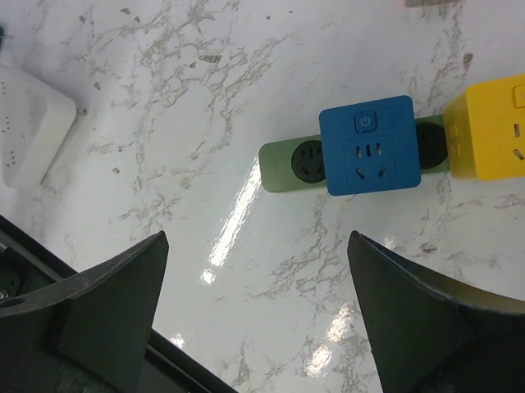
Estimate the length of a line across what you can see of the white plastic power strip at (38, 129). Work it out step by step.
Physical size ≈ 12.6 cm
Edge pixels: (38, 79), (38, 184)
Size in pixels = 184 − 79 = 105 px
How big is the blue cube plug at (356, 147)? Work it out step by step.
Physical size ≈ 5.8 cm
Edge pixels: (322, 151), (417, 140)
Size in pixels = √((417 − 322)² + (151 − 140)²) = 96 px
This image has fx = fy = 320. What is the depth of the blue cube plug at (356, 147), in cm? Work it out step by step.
Depth = focal length × physical size ÷ size in pixels = 320 × 5.8 ÷ 96 = 19.3 cm
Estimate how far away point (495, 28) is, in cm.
26.2
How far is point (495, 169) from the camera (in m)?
0.188
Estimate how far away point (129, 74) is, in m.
0.366
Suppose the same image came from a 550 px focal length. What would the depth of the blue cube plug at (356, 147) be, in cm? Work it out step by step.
Depth = focal length × physical size ÷ size in pixels = 550 × 5.8 ÷ 96 = 33.2 cm
